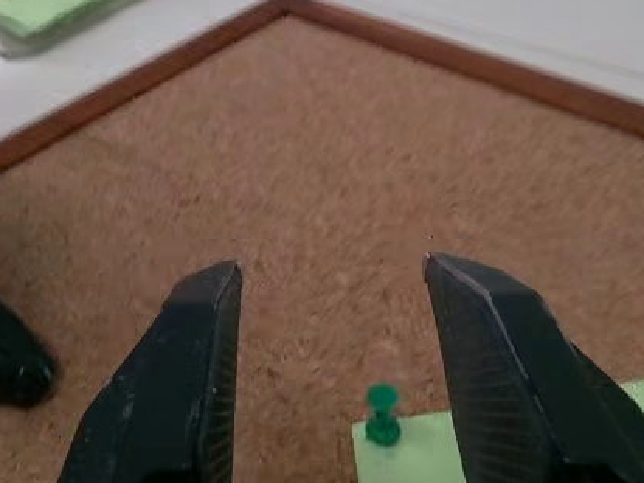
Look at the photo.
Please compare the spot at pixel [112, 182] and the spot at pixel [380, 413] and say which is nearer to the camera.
The spot at pixel [380, 413], it seems.

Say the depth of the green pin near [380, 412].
The green pin near [380, 412] sits about 12.9 cm away.

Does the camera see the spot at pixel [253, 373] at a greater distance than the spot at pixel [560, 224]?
Nope

